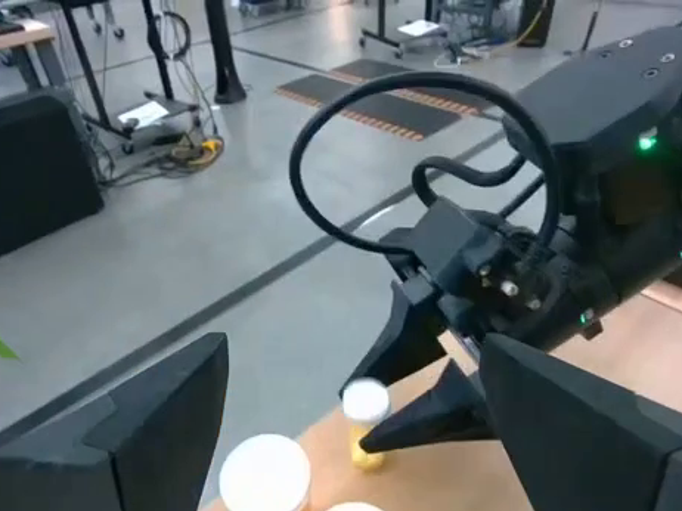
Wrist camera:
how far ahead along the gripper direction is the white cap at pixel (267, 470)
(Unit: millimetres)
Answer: 93 mm
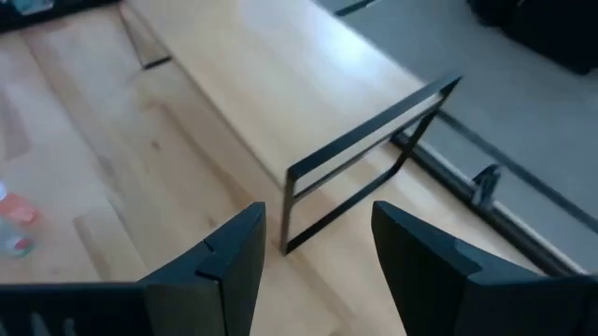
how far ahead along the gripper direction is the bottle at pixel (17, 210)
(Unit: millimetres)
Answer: 201 mm
